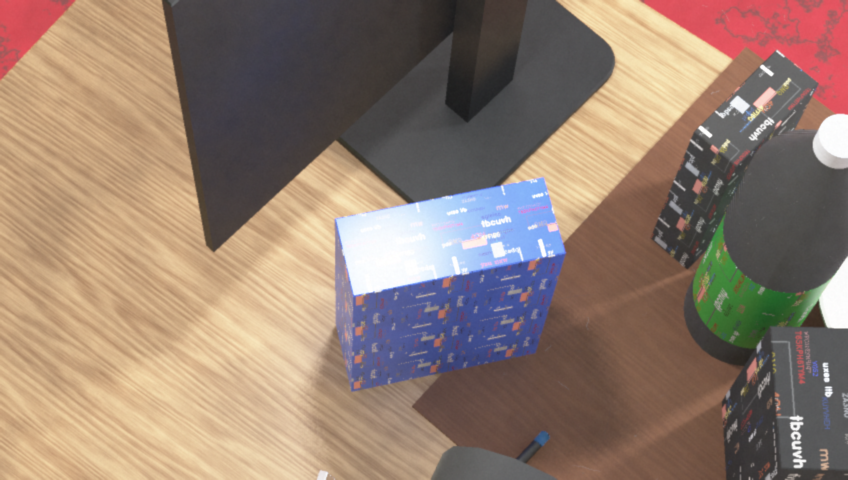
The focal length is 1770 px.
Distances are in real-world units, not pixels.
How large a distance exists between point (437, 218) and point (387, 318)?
82 mm

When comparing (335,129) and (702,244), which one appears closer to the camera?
(335,129)

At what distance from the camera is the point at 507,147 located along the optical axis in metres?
1.425

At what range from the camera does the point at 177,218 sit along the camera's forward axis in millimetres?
1399

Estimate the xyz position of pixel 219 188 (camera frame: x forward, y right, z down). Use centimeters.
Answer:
(117.9, -13.6, -3.4)

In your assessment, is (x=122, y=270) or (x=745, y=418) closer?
(x=745, y=418)

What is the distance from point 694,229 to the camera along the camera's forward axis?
1338 millimetres

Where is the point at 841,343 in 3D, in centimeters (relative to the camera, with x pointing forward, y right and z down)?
(119.9, 28.2, 7.0)

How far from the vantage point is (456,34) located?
1.329 metres

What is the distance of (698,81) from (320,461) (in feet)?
1.471

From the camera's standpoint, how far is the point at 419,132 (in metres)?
1.426

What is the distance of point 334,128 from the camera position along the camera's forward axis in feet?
4.183

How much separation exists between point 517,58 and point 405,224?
320 mm

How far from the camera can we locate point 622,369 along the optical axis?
1.363 metres

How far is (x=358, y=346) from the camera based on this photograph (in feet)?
4.113

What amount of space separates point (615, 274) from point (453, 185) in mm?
146

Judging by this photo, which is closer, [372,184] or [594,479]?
[594,479]
